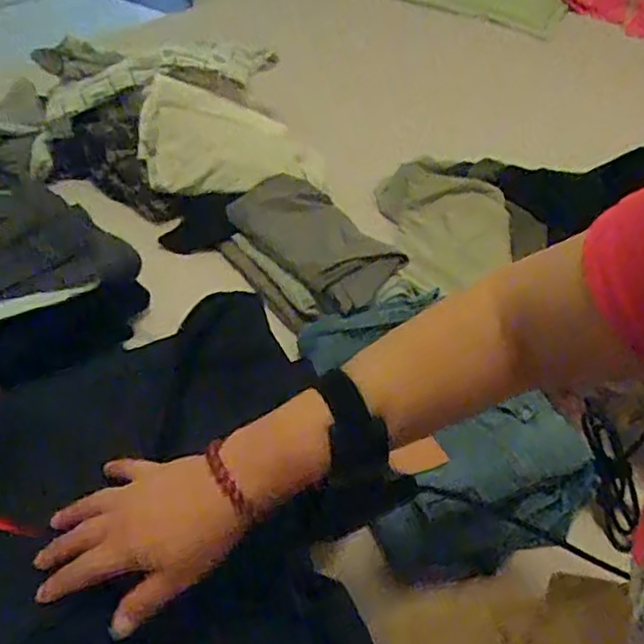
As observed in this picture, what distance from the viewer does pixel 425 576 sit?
0.55m

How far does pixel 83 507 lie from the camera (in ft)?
1.43

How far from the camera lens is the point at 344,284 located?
76.8 centimetres

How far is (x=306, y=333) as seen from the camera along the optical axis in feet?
2.40

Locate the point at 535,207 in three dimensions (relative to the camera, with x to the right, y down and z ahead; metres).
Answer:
(0.322, -0.172, 0.968)

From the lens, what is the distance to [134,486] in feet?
1.39

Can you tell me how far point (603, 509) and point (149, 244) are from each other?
0.63 m

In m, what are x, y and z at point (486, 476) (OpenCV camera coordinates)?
(0.147, 0.137, 0.571)

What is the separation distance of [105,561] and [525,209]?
2.573 ft

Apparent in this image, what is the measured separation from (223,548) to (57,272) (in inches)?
15.11

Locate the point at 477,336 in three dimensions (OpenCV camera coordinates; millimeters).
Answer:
(95, 9, 394)

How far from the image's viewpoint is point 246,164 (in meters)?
0.98

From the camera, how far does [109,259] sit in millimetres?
689

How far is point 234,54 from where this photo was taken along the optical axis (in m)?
1.01

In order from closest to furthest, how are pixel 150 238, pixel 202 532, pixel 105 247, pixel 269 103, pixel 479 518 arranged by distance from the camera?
1. pixel 202 532
2. pixel 479 518
3. pixel 105 247
4. pixel 150 238
5. pixel 269 103

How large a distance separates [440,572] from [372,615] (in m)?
0.07

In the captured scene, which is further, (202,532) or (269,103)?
(269,103)

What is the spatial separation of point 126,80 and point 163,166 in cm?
17.4

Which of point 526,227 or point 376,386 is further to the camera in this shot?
point 526,227

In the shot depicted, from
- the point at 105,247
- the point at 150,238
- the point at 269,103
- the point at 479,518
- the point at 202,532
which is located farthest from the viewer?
the point at 269,103

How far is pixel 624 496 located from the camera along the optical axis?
23.44 inches

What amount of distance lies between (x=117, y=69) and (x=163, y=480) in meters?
0.77

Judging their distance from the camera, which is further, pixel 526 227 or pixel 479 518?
pixel 526 227
